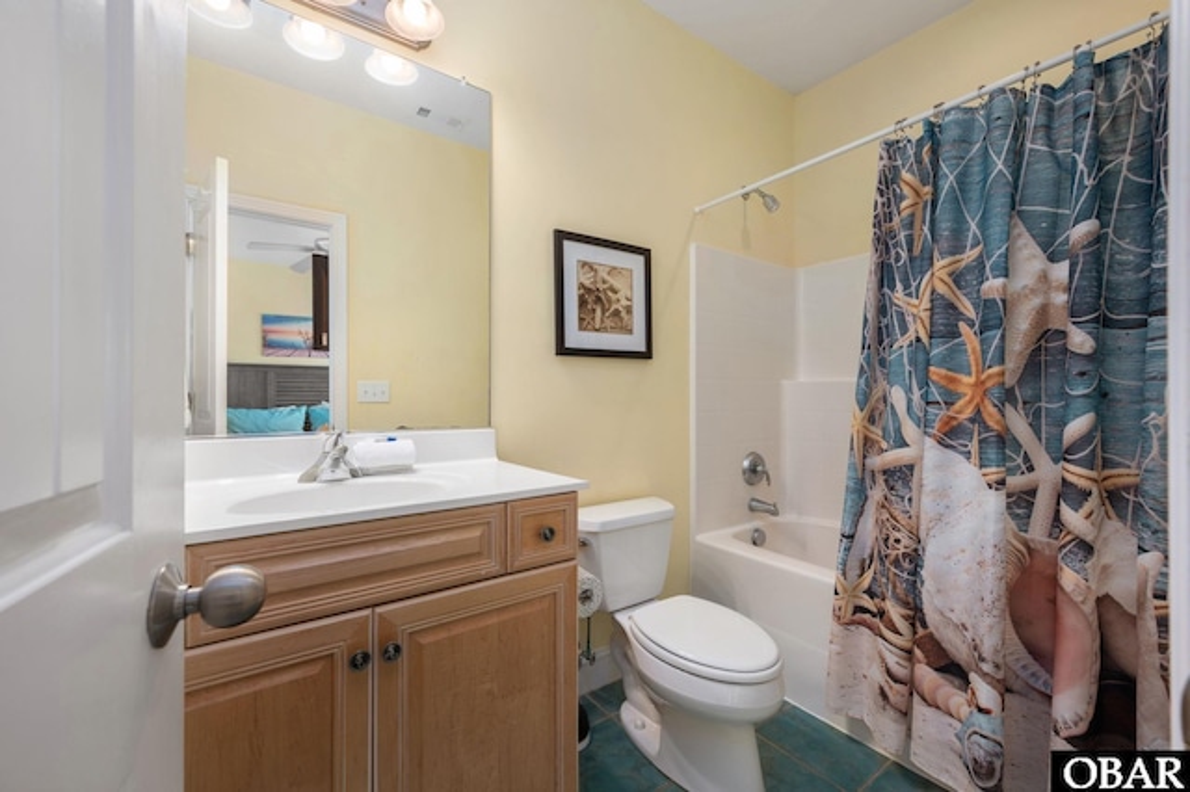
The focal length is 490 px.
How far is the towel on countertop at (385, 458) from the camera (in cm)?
134.5
